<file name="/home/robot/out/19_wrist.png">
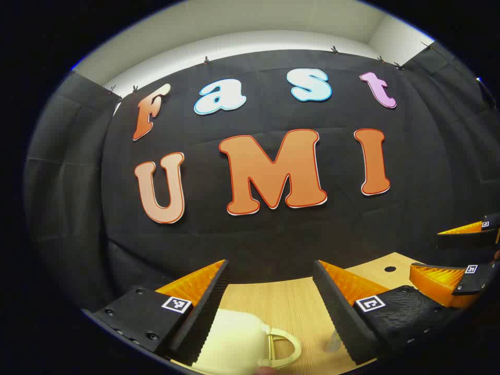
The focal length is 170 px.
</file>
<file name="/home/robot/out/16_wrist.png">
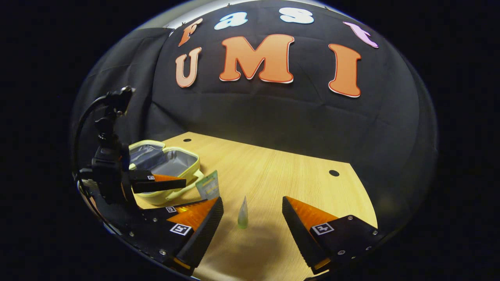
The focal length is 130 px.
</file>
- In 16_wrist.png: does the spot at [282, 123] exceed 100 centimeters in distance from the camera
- no
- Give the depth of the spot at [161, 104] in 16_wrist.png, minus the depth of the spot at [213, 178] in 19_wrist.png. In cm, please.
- 14 centimeters
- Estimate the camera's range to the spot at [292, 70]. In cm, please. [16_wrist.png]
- about 43 centimeters
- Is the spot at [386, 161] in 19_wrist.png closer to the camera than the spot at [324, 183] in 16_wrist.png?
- no
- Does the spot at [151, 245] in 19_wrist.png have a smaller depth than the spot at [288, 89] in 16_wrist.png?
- no
